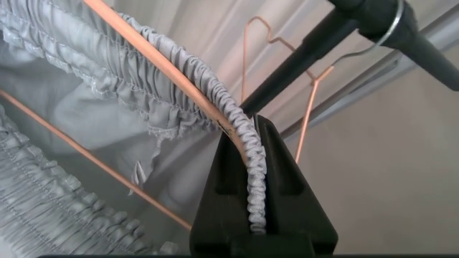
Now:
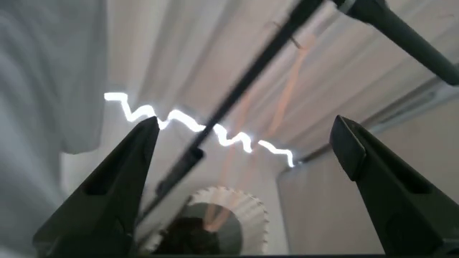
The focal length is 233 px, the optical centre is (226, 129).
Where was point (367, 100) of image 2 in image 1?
[338, 73]
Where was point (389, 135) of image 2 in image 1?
[361, 107]
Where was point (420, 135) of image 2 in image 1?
[390, 106]
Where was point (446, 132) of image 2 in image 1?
[412, 101]
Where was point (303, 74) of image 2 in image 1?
[275, 54]
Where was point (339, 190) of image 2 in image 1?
[318, 164]
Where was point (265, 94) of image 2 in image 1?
[238, 78]
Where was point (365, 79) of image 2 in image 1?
[336, 53]
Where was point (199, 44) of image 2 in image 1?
[161, 32]
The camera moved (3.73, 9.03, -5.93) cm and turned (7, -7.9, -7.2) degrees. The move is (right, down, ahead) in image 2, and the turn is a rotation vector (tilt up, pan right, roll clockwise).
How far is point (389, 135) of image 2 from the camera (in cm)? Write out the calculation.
Same point in image 1: (361, 107)
Lens distortion: small
With the camera's turn undone = (361, 107) rotated by (-7, 7.9, 7.2) degrees = (408, 156)
Disparity in y = 156 − 135 = 21 px
Pixels from centre = 156 − 129 = 27 px
Depth = (focal length × move down − pixels from centre × move ahead) ÷ disparity = (233 × 9.03 − 27 × (-5.93)) ÷ 21 = (2103.99 − (-160.11)) ÷ 21 = 2264.1 ÷ 21 = 107.8 cm
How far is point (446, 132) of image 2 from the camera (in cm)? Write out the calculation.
Same point in image 1: (412, 101)
Lens distortion: too large to triangulate
Depth by eye ≈ 91.8 cm
